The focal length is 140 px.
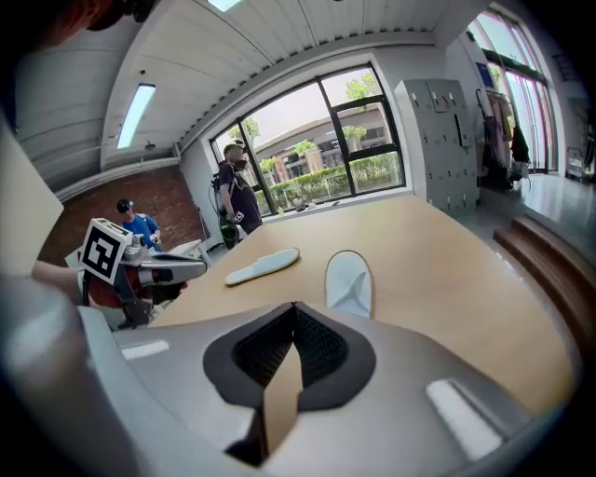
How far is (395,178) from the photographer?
190.2cm

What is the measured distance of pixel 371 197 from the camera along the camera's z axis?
1.94 metres

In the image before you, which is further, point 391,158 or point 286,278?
point 391,158

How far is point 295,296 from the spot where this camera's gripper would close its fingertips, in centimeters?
21.3

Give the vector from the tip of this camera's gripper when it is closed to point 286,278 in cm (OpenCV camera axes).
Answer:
(-2.1, 6.8, 26.3)

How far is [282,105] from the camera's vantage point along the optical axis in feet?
6.08

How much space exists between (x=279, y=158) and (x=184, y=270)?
258.9 cm

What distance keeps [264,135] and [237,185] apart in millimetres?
1590

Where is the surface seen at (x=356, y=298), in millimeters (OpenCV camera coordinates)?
(106, 115, 224)

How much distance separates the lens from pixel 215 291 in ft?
1.34

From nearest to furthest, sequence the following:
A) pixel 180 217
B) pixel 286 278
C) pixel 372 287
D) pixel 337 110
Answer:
pixel 372 287, pixel 286 278, pixel 337 110, pixel 180 217

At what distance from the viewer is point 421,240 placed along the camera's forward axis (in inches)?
11.75

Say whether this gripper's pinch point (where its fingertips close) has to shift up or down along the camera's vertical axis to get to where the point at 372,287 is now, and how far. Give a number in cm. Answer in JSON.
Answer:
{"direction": "down", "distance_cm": 5.5}

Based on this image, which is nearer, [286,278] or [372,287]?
[372,287]

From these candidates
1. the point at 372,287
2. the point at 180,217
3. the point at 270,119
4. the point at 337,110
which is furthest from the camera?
the point at 180,217

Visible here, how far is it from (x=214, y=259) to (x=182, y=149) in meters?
2.57

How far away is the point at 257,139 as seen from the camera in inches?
88.77

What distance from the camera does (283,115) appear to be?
6.349 feet

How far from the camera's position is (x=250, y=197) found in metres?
1.34

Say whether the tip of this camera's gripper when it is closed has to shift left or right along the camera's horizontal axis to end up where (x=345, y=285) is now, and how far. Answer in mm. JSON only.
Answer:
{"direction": "right", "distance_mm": 103}

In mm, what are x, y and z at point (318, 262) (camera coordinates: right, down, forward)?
(63, 81, 387)

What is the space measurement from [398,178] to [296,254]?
2.38 meters

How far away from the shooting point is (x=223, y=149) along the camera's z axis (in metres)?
2.50

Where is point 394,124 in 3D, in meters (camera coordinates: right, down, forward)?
(1.420, -1.583, 1.476)

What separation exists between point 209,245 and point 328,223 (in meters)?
3.57

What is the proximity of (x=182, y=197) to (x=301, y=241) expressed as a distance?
3563 millimetres

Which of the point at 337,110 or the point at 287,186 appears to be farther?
the point at 287,186
